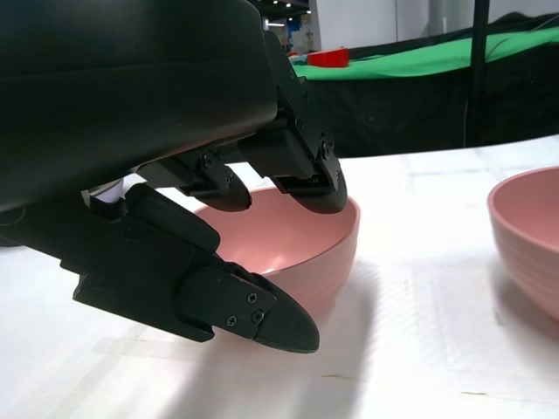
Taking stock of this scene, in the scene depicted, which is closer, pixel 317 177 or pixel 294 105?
pixel 294 105

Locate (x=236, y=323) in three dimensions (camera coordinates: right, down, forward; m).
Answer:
(-0.014, 0.033, 0.099)

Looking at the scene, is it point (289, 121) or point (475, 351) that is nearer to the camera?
point (289, 121)

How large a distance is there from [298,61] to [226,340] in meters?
0.829

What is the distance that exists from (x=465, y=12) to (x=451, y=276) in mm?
1779

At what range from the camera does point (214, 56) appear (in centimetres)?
7.0

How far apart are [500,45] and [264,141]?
0.801 metres

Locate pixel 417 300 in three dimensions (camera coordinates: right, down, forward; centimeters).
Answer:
(7.9, 5.4, 20.5)

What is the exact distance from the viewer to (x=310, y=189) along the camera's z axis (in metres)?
0.142

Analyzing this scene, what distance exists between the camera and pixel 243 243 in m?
0.253

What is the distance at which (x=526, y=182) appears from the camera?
0.653ft

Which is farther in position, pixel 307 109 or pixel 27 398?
pixel 27 398

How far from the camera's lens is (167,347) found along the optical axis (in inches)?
7.89

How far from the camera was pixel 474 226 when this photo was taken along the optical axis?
27.1cm

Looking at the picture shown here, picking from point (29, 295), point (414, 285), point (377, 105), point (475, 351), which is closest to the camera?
point (475, 351)

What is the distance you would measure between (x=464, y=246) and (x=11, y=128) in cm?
26.4

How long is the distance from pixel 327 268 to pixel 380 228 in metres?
0.152

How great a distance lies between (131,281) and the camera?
8.3cm

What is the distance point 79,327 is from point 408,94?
73.0cm

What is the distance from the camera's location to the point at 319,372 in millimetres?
168

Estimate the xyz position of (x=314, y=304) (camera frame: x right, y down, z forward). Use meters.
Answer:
(0.015, 0.045, 0.164)

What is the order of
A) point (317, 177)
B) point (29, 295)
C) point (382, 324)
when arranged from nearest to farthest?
1. point (317, 177)
2. point (382, 324)
3. point (29, 295)

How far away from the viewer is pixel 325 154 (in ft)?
0.434
